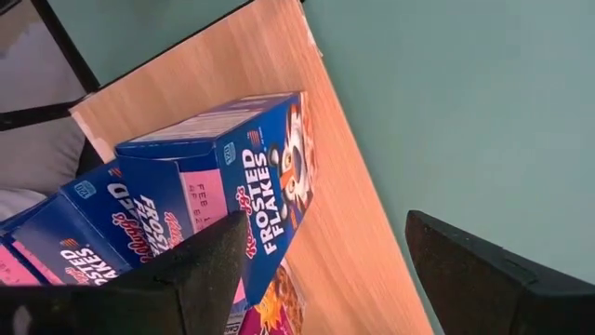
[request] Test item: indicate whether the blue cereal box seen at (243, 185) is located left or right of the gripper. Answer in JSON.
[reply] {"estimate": "left"}
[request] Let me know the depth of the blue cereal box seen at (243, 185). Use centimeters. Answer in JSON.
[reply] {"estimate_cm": 11.6}
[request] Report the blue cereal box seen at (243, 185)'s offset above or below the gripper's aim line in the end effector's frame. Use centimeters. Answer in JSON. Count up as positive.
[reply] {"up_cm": 1.0}
